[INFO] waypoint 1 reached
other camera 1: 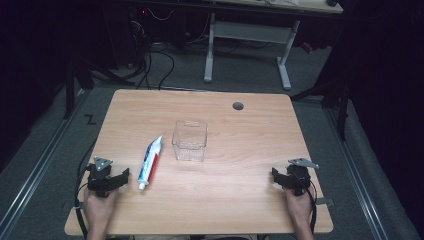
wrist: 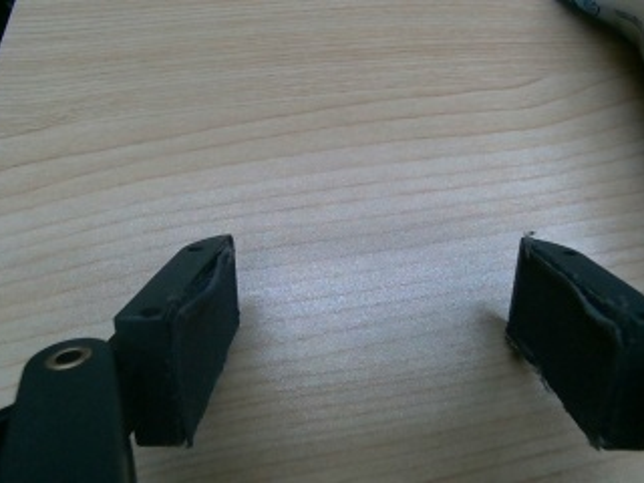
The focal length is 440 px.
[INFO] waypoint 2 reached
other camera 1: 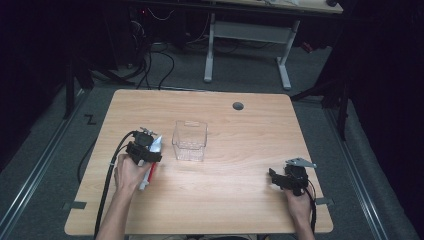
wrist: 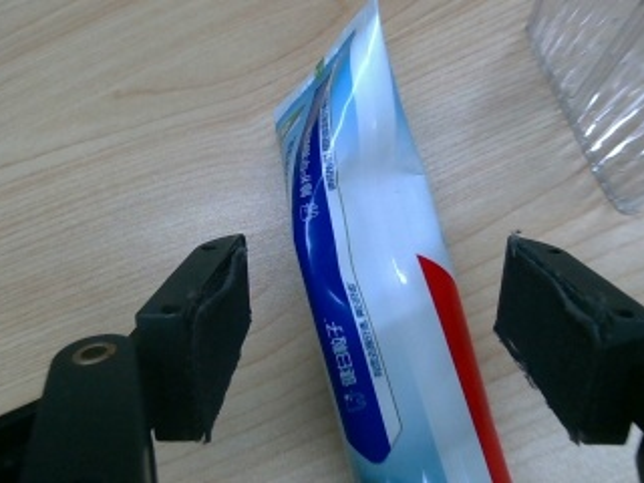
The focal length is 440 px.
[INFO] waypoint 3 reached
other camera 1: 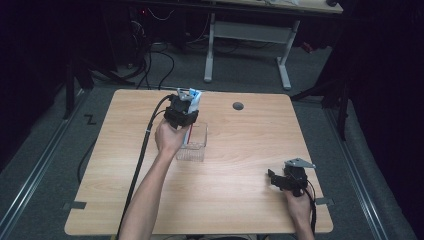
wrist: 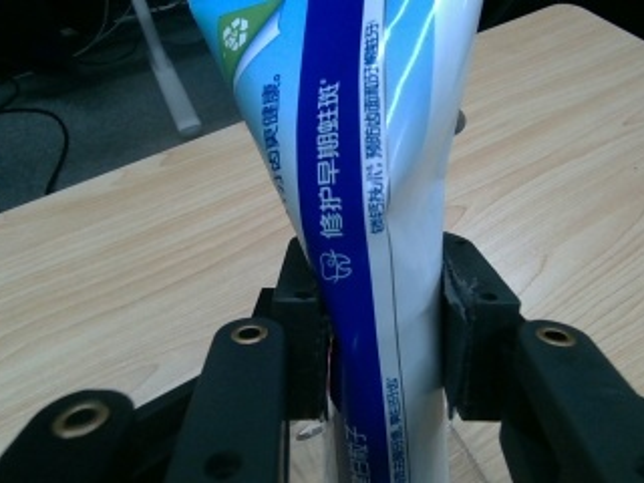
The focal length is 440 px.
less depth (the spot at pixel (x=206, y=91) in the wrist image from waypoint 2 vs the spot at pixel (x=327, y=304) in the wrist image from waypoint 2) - the spot at pixel (x=327, y=304) in the wrist image from waypoint 2
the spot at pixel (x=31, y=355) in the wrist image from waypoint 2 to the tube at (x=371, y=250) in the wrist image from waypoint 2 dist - 129 mm
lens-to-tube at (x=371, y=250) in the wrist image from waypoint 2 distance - 112 mm
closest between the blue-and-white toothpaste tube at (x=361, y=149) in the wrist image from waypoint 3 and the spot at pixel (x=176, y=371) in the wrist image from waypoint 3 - the blue-and-white toothpaste tube at (x=361, y=149) in the wrist image from waypoint 3
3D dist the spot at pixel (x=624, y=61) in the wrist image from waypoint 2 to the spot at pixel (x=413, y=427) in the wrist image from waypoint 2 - 110 mm
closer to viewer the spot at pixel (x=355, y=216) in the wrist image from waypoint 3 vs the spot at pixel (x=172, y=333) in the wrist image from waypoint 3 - the spot at pixel (x=355, y=216) in the wrist image from waypoint 3
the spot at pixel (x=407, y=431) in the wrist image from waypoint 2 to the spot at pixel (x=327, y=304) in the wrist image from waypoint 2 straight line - 34 mm
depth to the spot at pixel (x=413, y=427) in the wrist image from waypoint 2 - 99 mm
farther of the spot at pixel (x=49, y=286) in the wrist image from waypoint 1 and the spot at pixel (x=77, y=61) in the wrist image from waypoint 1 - the spot at pixel (x=77, y=61) in the wrist image from waypoint 1
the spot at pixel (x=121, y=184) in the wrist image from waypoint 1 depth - 128 mm
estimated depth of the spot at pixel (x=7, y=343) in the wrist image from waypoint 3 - 269 mm
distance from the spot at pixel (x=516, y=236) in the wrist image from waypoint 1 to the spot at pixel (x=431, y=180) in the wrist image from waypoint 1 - 28 mm
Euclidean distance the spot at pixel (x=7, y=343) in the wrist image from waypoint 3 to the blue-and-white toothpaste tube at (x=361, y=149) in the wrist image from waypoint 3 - 292 mm
